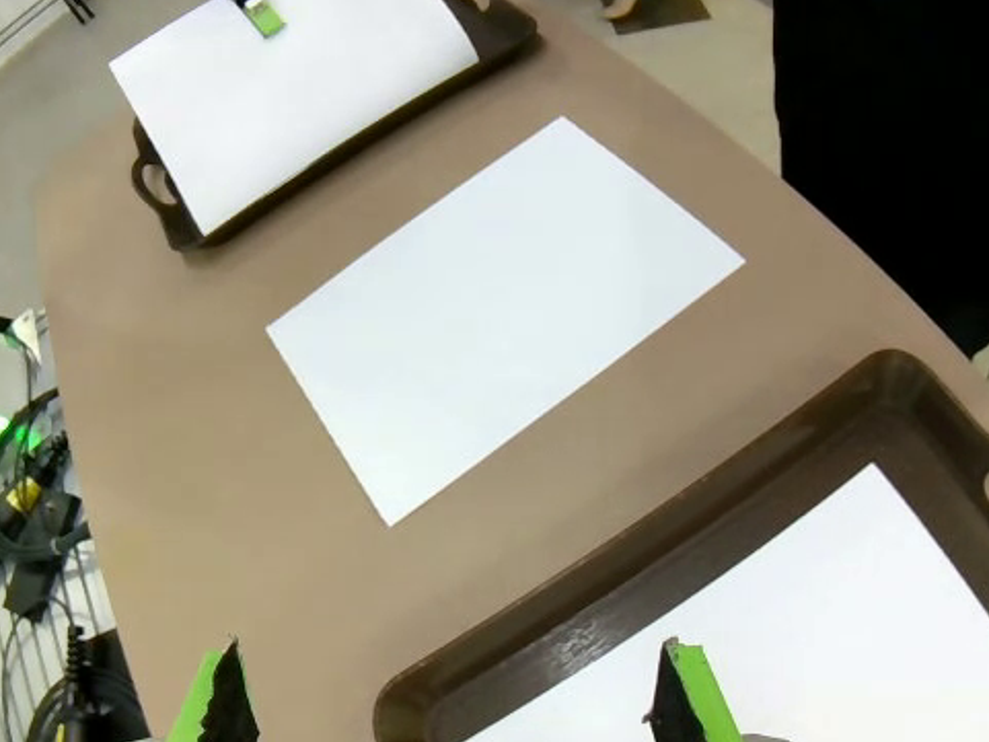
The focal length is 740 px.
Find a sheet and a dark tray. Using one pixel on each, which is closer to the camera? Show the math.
Sheet: at (556, 262), depth ≈ 52.0 cm
Dark tray: at (889, 416), depth ≈ 39.6 cm
Depths: 39.6 < 52.0
Answer: dark tray
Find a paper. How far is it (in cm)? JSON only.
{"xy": [241, 109], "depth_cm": 62.1}
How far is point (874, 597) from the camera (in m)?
0.36
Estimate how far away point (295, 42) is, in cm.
61.3
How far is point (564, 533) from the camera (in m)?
0.44
